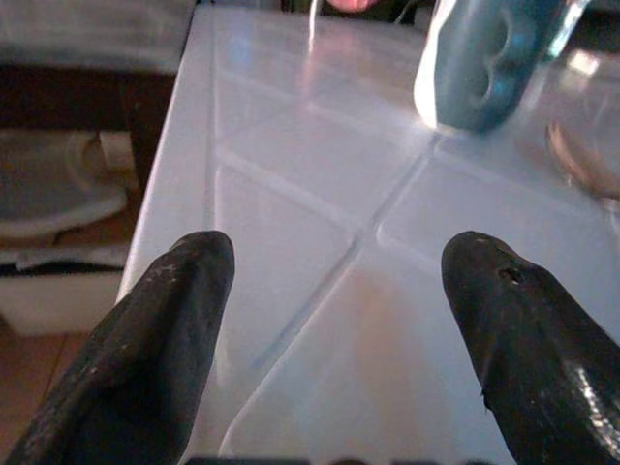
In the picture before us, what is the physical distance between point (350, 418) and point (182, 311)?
6.9 cm

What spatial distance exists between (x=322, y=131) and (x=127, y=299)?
0.223 metres

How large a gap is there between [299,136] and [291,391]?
182 mm

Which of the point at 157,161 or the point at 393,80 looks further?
the point at 393,80

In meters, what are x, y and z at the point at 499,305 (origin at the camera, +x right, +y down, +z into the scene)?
(0.036, 0.014, 0.076)

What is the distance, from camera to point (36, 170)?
2.880 ft

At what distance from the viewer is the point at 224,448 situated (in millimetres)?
104

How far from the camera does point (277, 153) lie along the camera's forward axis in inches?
9.41

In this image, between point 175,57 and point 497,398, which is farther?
point 175,57

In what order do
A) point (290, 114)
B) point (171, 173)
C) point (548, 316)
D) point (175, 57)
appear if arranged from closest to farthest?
point (548, 316) → point (171, 173) → point (290, 114) → point (175, 57)

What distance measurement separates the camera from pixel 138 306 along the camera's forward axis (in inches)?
2.58

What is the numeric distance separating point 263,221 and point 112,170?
2.772ft

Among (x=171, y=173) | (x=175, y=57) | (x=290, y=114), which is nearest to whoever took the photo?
(x=171, y=173)

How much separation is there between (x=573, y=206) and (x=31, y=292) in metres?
0.968

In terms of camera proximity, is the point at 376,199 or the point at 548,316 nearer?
the point at 548,316

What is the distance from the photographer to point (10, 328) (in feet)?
2.884

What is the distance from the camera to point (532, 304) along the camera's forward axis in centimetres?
6.8

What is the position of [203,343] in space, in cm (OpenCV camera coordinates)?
(-2.2, 2.2, 7.9)

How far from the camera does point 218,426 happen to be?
0.108 m

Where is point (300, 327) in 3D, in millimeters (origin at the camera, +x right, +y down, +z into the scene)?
(-5, 34, 138)

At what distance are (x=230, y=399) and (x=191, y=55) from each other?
355 millimetres

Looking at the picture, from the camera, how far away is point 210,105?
11.28 inches

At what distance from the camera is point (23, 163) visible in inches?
34.73
